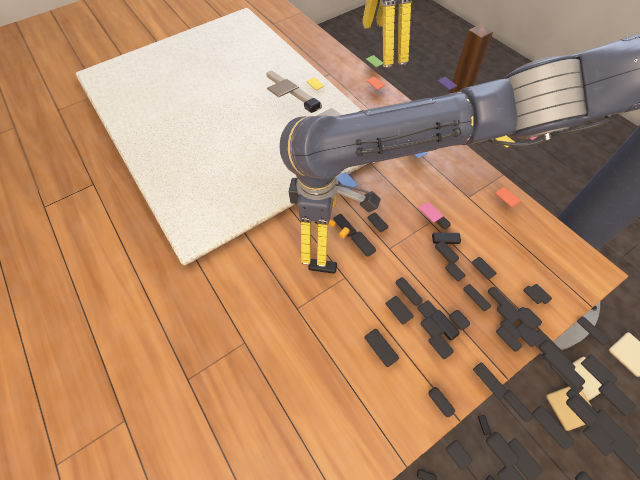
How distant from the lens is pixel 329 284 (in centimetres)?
79.5

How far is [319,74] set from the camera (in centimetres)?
111.7

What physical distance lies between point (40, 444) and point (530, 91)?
0.962m

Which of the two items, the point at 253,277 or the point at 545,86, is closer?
the point at 545,86

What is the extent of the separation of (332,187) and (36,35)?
4.400ft

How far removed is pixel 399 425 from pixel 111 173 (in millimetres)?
882

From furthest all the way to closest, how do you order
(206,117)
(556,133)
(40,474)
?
(206,117), (40,474), (556,133)

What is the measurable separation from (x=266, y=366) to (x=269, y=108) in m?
0.685

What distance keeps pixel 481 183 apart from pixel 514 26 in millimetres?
1926

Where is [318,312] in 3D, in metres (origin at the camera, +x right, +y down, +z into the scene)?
(-0.003, 0.145, 0.764)

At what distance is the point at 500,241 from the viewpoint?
83.6 cm

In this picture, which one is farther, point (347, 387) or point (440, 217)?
point (440, 217)

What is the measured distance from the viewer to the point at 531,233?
845 millimetres

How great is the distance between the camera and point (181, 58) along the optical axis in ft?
3.854

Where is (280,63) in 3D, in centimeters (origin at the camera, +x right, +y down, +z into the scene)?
(-11.9, -53.1, 114.9)

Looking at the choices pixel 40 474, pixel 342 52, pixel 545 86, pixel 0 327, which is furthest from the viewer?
pixel 342 52

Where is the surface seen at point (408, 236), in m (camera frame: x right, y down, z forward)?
(0.197, -0.008, 0.849)

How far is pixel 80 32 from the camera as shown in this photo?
1.298m

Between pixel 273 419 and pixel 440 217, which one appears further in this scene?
pixel 440 217

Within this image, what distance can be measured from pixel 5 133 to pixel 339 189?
1.017m

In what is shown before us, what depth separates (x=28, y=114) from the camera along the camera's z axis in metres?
1.092

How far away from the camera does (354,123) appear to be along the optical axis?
53.7 cm

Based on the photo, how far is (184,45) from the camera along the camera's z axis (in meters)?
1.209
